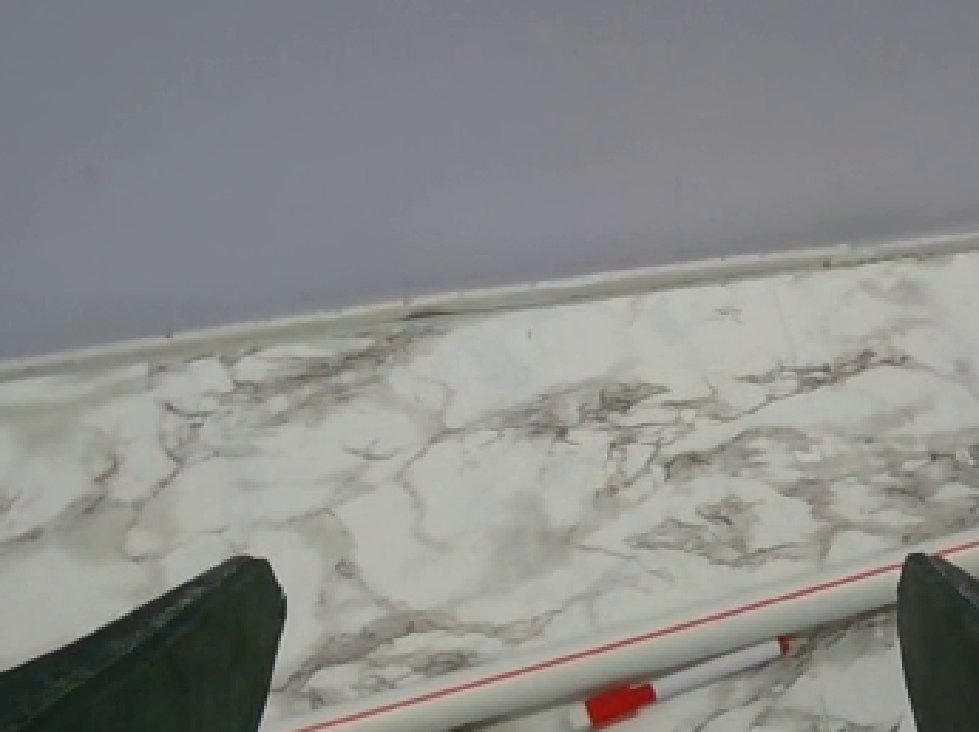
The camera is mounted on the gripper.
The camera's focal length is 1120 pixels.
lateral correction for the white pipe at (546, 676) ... left
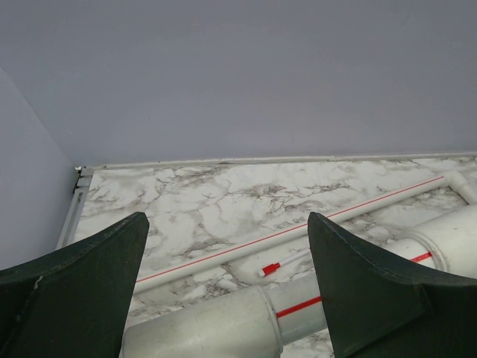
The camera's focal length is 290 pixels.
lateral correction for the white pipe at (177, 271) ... left
